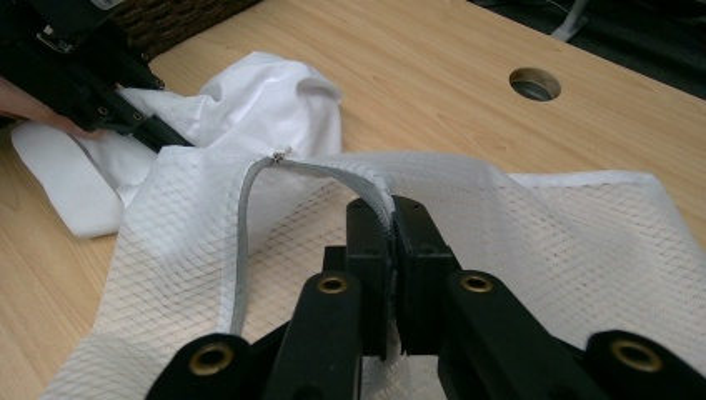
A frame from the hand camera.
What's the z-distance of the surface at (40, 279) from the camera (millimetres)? 240
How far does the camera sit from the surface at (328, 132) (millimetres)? 291
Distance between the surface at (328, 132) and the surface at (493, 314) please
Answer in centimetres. 24.5
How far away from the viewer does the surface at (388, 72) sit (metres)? 0.360
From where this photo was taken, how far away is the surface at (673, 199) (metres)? 0.284
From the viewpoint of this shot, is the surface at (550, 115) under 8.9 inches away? Nope
